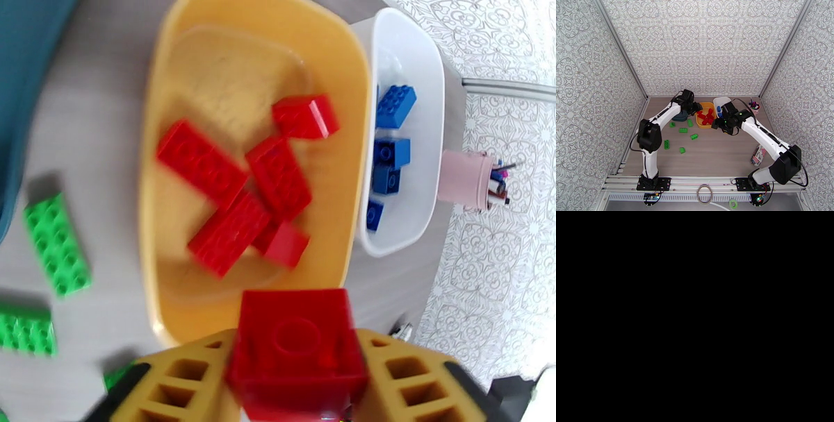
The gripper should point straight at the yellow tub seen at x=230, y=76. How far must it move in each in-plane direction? Left by 45 mm; up by 78 mm.
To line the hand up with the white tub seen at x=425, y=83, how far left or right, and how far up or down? Right by 177 mm; up by 76 mm.
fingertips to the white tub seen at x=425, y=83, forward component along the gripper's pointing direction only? 298 mm.
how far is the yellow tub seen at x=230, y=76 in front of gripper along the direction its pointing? 167 mm.
